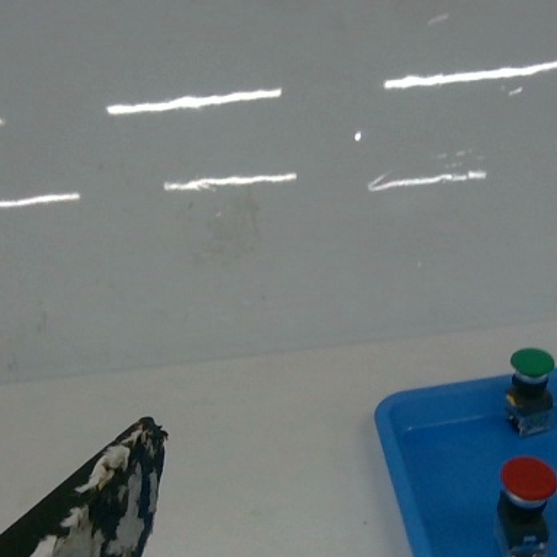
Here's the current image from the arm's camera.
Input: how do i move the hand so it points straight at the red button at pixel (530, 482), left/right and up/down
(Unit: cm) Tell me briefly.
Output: Roughly 11.0cm to the right and 23.4cm down.
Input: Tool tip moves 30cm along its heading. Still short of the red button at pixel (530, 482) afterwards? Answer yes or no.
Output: No
